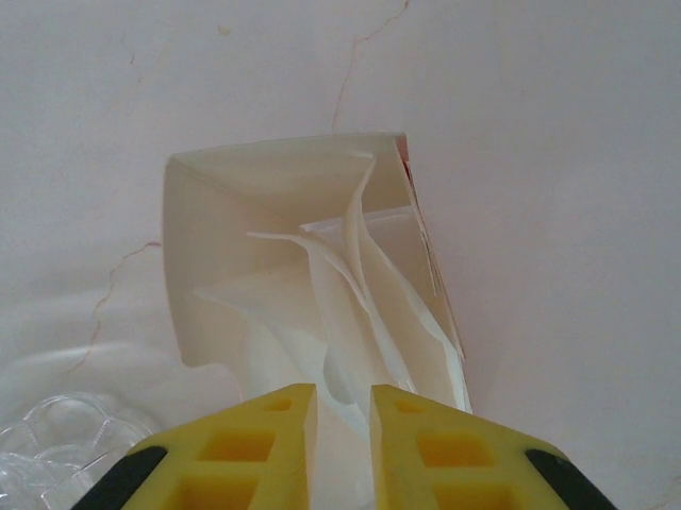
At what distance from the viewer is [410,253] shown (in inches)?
8.40

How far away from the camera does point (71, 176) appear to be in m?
0.228

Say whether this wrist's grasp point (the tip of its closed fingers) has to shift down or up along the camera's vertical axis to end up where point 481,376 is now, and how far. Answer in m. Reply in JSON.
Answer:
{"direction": "down", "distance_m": 0.027}

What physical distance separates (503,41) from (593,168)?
0.082m

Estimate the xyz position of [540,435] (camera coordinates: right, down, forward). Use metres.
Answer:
(0.098, 0.088, 0.202)

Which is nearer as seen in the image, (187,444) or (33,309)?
(187,444)

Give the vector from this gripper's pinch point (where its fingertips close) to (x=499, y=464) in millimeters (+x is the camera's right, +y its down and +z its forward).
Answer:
(22, -3, -34)

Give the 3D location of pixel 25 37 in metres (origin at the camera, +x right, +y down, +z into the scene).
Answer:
(-0.180, -0.125, 0.238)

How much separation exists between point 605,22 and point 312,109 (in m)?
0.163

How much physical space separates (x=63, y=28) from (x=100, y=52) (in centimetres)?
2.8

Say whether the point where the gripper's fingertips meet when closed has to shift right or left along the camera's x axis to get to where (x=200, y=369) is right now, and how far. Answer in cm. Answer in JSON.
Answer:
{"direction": "left", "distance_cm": 7.2}

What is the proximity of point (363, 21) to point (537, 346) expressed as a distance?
19.4 centimetres

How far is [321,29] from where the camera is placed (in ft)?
0.749

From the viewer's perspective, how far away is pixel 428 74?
0.729 feet

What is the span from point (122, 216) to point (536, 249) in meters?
0.218

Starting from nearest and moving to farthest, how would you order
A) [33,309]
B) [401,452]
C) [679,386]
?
1. [401,452]
2. [679,386]
3. [33,309]

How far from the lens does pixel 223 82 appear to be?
228 millimetres

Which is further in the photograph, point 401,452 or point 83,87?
point 83,87

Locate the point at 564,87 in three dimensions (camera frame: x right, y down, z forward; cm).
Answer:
(11.9, -8.8, 21.8)

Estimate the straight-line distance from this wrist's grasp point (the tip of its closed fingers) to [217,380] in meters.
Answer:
0.138

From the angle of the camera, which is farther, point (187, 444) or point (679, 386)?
point (679, 386)

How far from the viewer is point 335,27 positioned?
0.228m

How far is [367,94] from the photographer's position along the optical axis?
0.223 m

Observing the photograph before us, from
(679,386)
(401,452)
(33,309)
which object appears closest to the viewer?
(401,452)

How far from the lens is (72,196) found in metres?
0.227

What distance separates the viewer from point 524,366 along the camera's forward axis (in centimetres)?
20.5

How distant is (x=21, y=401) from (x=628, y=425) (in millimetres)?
307
